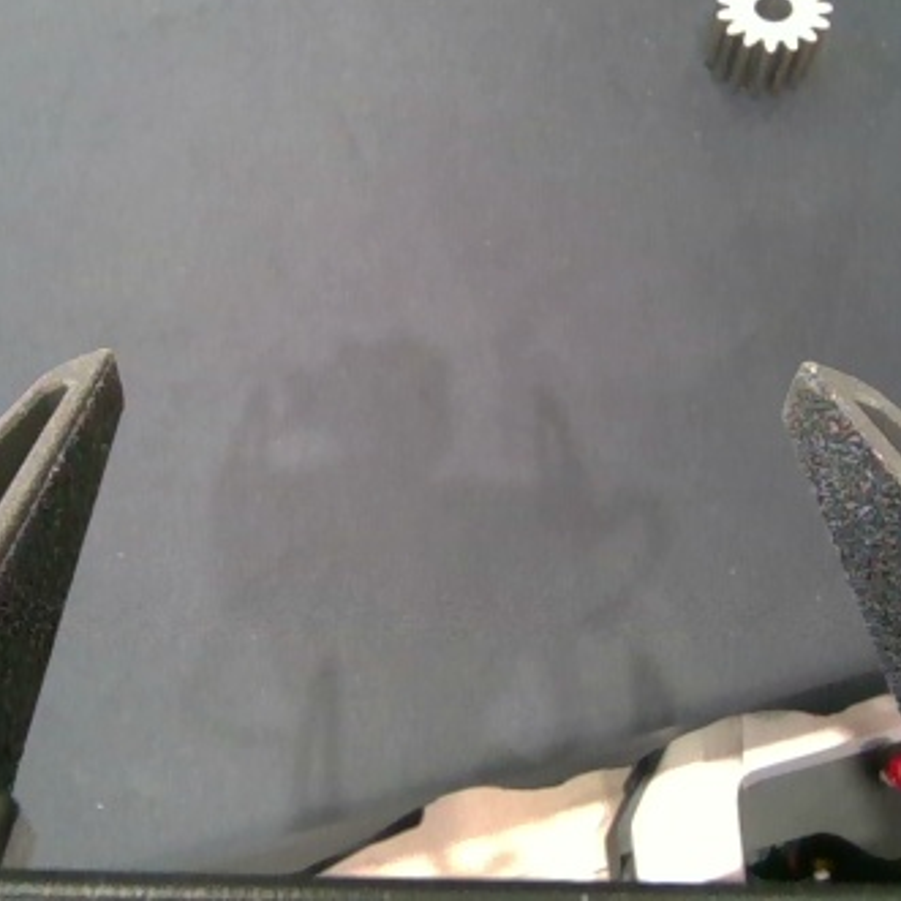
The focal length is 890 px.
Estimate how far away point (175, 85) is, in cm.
38.9
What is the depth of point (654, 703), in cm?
28.1
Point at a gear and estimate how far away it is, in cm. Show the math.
Location: (771, 14)
Edges: (713, 19), (823, 39)
Span in pixels = sqrt((823 - 713)**2 + (39 - 19)**2) = 112 px
True span ~ 4.1 cm
Distance from the camera = focal length * true span / span in pixels = 890 * 4.1 / 112 = 32.6 cm
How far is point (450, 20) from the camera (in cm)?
38.6
